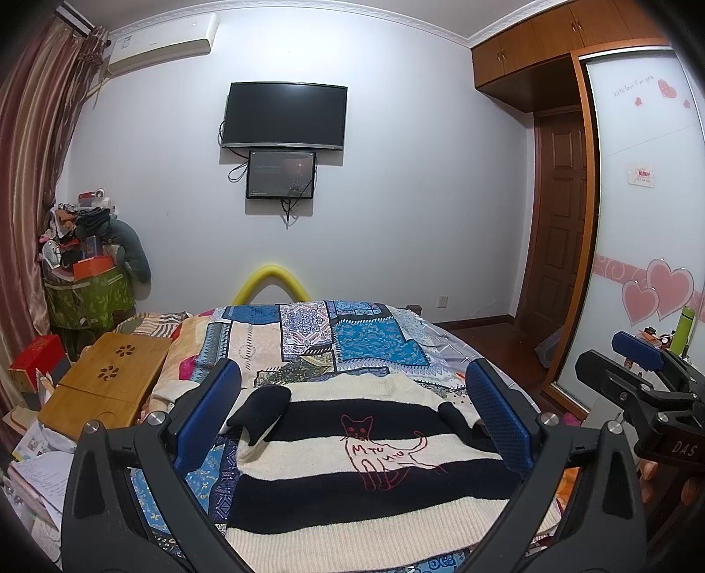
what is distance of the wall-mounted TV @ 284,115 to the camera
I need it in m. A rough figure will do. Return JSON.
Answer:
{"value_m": 1.3}
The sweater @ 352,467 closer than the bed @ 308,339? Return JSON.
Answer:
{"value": true}
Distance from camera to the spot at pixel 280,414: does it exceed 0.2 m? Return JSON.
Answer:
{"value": true}
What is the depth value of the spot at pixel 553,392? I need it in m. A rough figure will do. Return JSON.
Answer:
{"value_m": 1.2}
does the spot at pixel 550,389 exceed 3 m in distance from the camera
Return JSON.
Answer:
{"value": false}
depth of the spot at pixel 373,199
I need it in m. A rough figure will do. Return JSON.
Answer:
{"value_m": 1.7}
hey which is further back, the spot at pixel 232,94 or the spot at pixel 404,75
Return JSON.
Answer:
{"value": "spot at pixel 404,75"}
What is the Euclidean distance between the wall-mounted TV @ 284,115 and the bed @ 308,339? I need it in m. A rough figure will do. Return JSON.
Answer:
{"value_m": 1.3}
